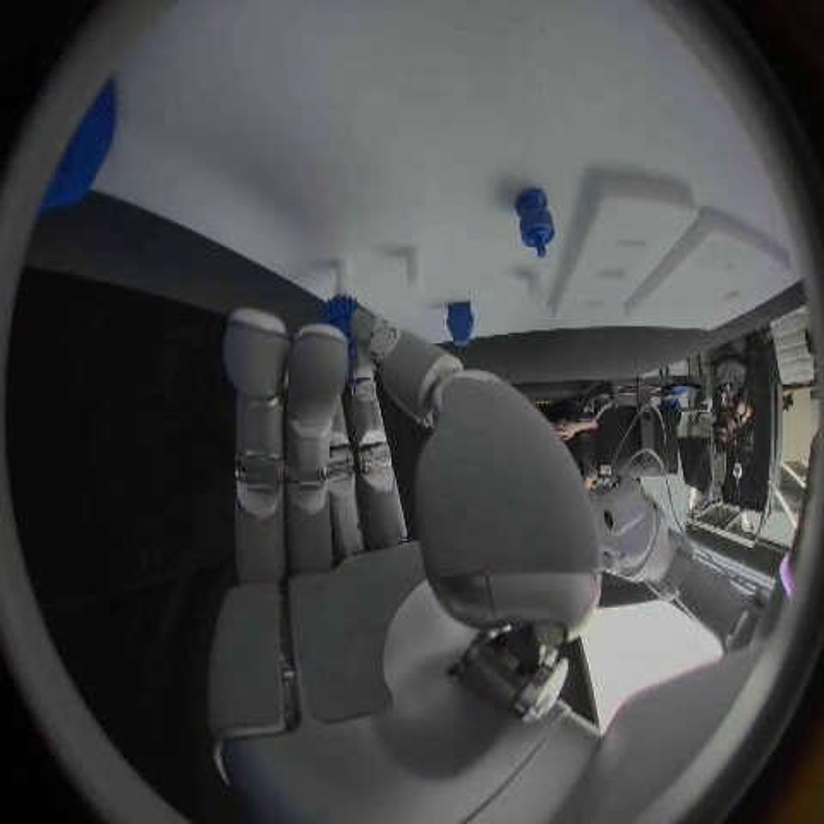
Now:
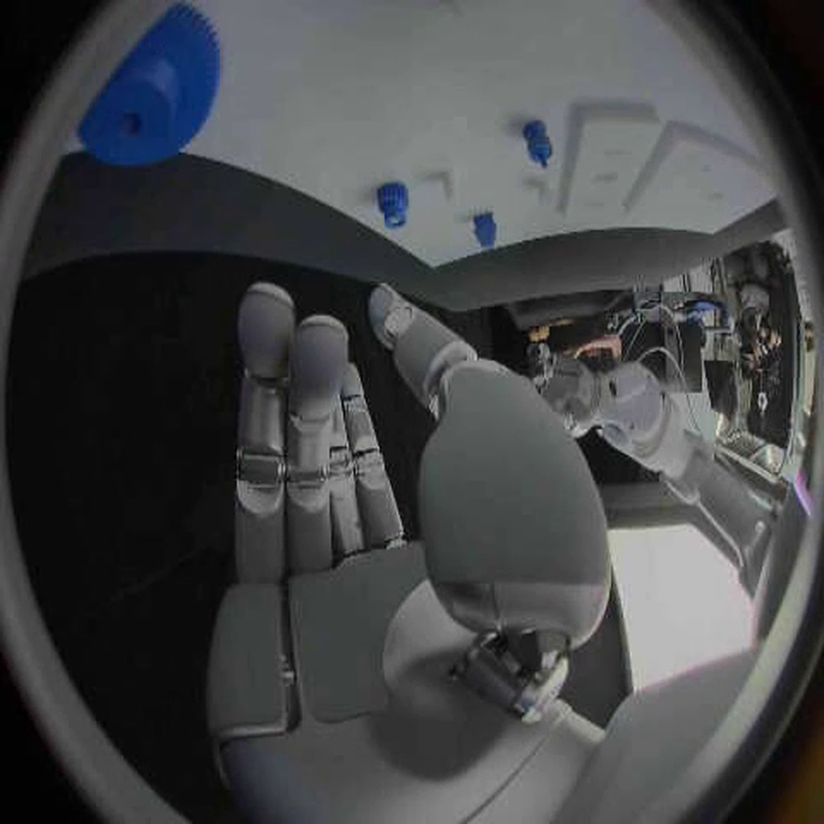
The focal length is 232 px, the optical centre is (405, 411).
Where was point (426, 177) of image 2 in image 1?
[387, 253]
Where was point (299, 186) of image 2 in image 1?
[224, 245]
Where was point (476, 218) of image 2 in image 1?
[450, 306]
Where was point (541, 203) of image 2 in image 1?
[531, 297]
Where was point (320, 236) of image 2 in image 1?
[267, 302]
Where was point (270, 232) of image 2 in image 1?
[209, 289]
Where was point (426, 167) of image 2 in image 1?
[384, 239]
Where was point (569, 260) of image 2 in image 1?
[551, 353]
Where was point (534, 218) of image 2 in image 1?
[520, 313]
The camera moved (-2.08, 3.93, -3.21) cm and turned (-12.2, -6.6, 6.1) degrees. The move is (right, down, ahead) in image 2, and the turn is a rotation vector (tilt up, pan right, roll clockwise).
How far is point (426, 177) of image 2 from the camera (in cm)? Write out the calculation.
Same point in image 1: (387, 253)
Lens distortion: too large to triangulate
Depth by eye ≈ 12.5 cm
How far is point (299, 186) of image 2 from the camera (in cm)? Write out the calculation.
Same point in image 1: (224, 245)
Lens distortion: too large to triangulate
Depth by eye ≈ 10.9 cm
